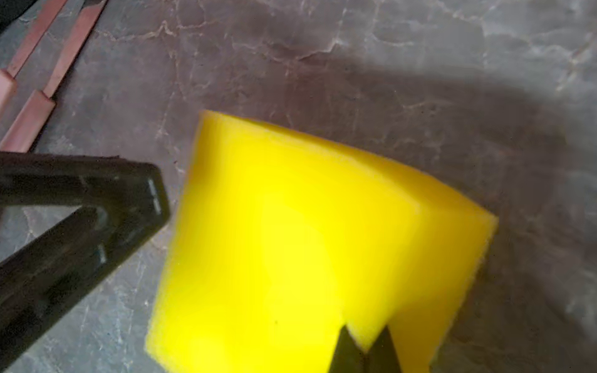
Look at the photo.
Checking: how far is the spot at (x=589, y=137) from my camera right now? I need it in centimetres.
11.3 centimetres

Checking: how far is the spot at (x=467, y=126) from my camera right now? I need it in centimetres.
13.2 centimetres

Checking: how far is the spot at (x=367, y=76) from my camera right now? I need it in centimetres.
15.4 centimetres

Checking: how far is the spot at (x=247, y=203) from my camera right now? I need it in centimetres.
11.9 centimetres

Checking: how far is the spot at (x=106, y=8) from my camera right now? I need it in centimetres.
25.1 centimetres

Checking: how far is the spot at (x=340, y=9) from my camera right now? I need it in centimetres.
16.3 centimetres

